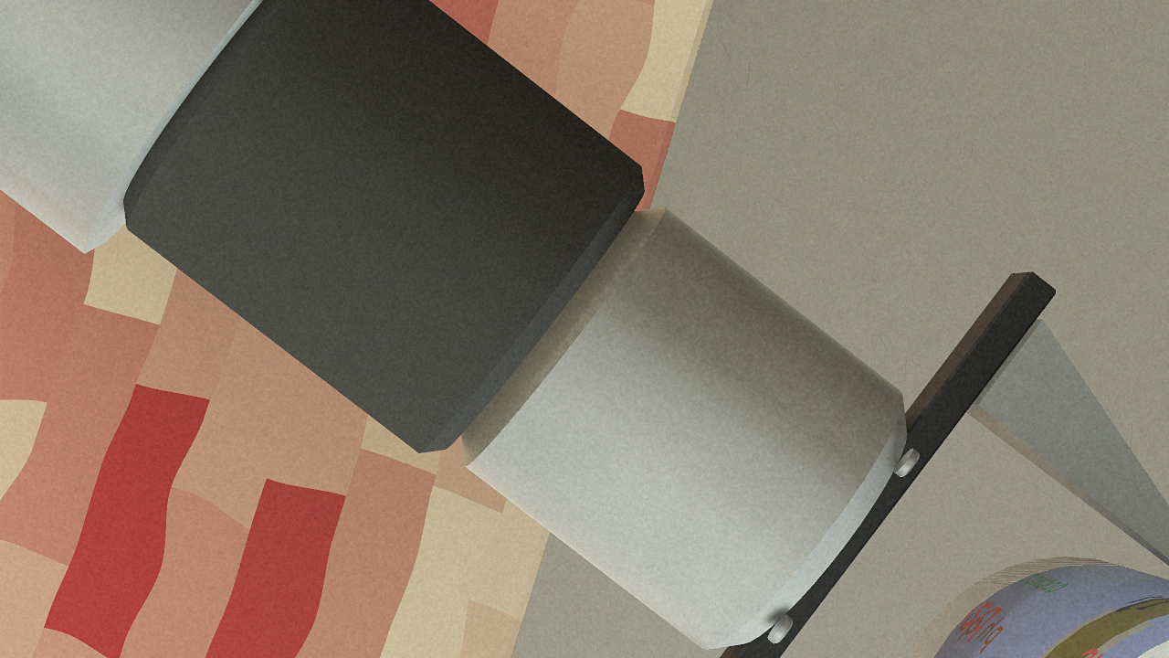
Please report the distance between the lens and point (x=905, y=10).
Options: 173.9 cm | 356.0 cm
173.9 cm
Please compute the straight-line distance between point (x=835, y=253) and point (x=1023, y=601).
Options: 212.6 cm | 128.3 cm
128.3 cm
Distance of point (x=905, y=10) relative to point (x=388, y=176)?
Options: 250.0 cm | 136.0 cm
136.0 cm
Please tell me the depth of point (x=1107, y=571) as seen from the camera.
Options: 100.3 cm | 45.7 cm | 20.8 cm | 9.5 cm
45.7 cm
